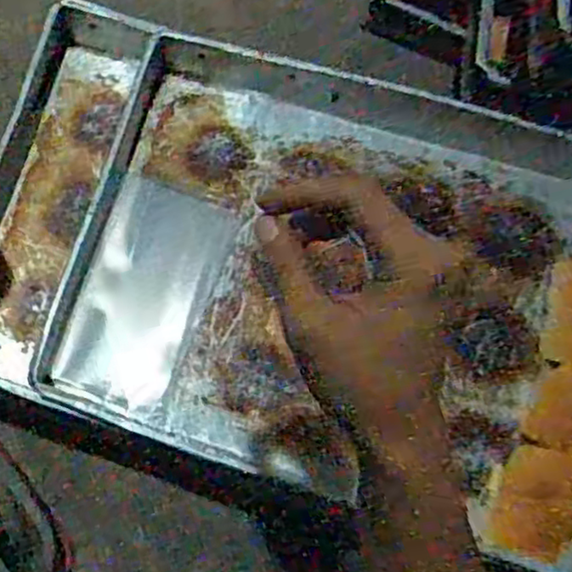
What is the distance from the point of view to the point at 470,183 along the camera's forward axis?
0.791m

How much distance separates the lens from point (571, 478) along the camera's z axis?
0.699m

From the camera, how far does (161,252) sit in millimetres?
694

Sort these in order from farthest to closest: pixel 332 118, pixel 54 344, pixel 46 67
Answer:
pixel 332 118 → pixel 46 67 → pixel 54 344

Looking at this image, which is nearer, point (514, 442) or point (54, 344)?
point (54, 344)

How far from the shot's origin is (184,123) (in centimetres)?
74.3

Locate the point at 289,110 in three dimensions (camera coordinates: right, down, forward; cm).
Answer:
(-0.3, -19.3, 77.1)

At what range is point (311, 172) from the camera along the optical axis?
75.6 centimetres

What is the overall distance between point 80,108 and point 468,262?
0.446m

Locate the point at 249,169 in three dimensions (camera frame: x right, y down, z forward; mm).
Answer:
(-44, -125, 743)

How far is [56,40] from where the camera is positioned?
702 mm

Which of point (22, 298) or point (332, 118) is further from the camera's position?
point (332, 118)

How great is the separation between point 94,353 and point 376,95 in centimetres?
40.3

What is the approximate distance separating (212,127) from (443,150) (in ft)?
0.801

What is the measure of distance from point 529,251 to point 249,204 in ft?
0.950

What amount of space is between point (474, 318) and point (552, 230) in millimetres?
117

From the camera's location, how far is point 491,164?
2.580ft

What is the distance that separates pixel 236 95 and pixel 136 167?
0.479 feet

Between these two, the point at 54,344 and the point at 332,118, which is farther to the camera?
the point at 332,118

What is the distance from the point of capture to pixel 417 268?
30.61 inches

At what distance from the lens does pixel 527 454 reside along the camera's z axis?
27.51 inches

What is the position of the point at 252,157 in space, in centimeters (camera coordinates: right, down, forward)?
(-4.1, -13.9, 74.7)

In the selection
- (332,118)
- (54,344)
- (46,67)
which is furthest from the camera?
(332,118)
